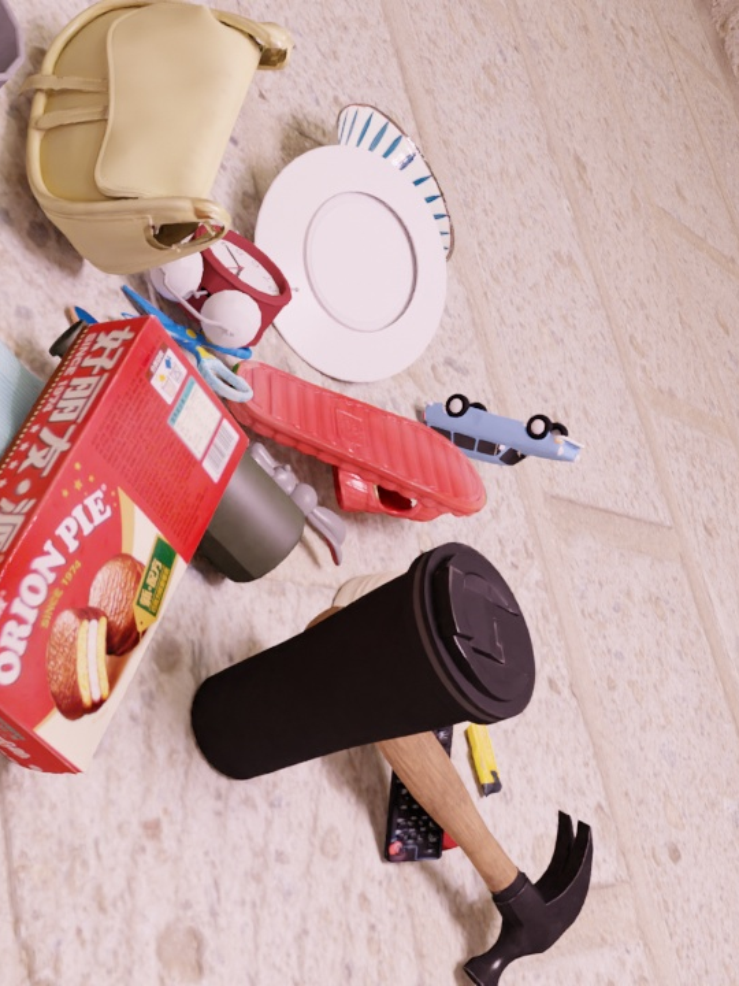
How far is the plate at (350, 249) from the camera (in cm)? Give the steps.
Edges: (350, 146), (350, 383)
Physical size across the line of sight ≈ 20.8 cm
Size in pixels = 383 - 146 = 237 px
Focal length ≈ 1260 px
Depth = focal length · physical size / size in pixels = 1260 · 20.8 / 237 = 110.6 cm
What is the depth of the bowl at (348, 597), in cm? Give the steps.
Edges: (343, 582), (466, 735)
Physical size across the line of sight ≈ 15.3 cm
Size in pixels = √((466 - 343)² + (735 - 582)²) = 196 px
Depth = focal length · physical size / size in pixels = 1260 · 15.3 / 196 = 98.4 cm
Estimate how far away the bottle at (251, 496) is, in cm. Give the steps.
Edges: (61, 337), (280, 564)
Physical size across the line of sight ≈ 21.2 cm
Size in pixels = √((280 - 61)² + (564 - 337)²) = 315 px
Depth = focal length · physical size / size in pixels = 1260 · 21.2 / 315 = 84.8 cm
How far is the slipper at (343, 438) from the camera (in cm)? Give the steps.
Edges: (228, 406), (485, 502)
Physical size across the line of sight ≈ 22.1 cm
Size in pixels = √((485 - 228)² + (502 - 406)²) = 274 px
Depth = focal length · physical size / size in pixels = 1260 · 22.1 / 274 = 101.6 cm
